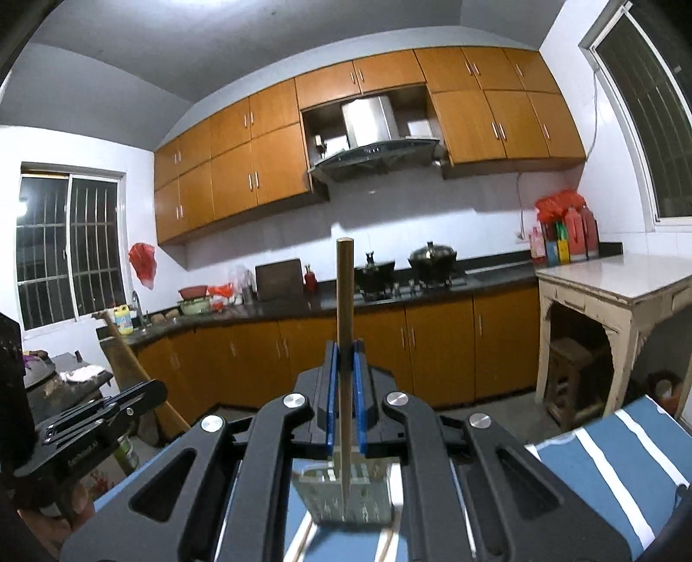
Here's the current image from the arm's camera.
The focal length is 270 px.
Which is closest to the camera between pixel x=530, y=422 and pixel x=421, y=197? Answer: pixel x=530, y=422
Estimate depth: pixel x=259, y=372. Report lengths in m. Roughly is fine. Answer: 1.6
How far from the camera would you say pixel x=320, y=87 is in m? Roughly is fine. Answer: 1.5
Need depth of pixel x=130, y=198 from the camera. Report lengths in m. Roughly is fine. Answer: 1.7
